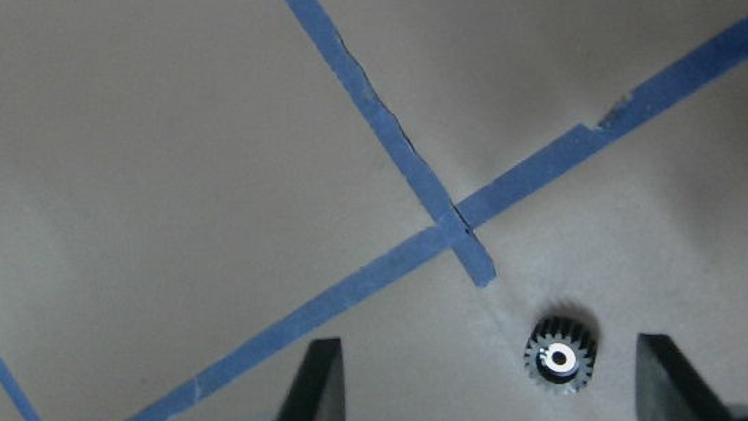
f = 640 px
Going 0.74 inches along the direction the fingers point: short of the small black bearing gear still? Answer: yes
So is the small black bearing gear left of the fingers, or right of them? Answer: To center on the small black bearing gear, the arm must translate right.
